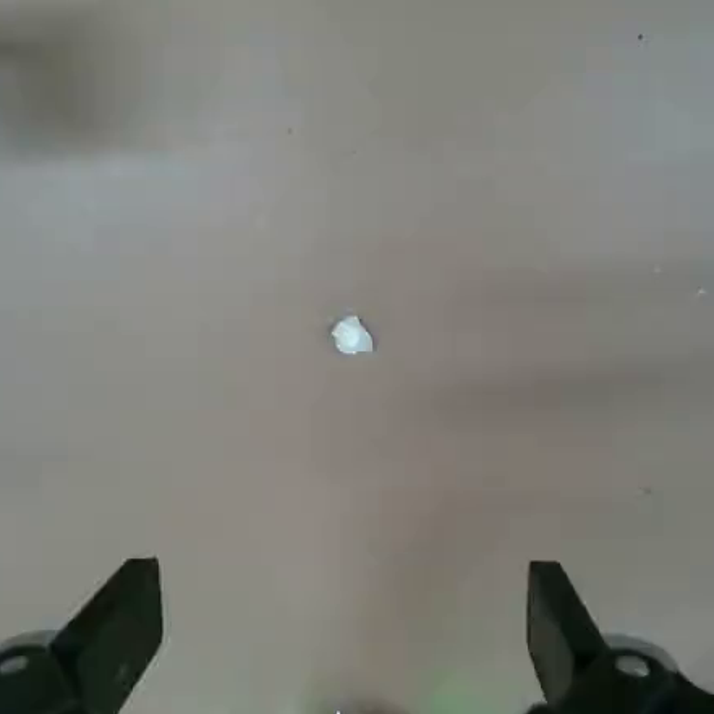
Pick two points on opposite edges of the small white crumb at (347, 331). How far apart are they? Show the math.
Physical size ≈ 3.6 cm
Edges: (340, 318), (360, 353)
Apparent size = √((360 − 340)² + (353 − 318)²) = 40 px
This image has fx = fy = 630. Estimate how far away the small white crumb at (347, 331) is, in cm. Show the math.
Depth = focal length × physical size / apparent size = 630 × 3.6 / 40 = 56.7 cm
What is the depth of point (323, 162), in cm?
52.8
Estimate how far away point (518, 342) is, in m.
0.566
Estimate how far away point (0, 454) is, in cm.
58.5
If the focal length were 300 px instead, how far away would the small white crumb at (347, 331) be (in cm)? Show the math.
Depth = focal length × physical size / apparent size = 300 × 3.6 / 40 = 27.0 cm
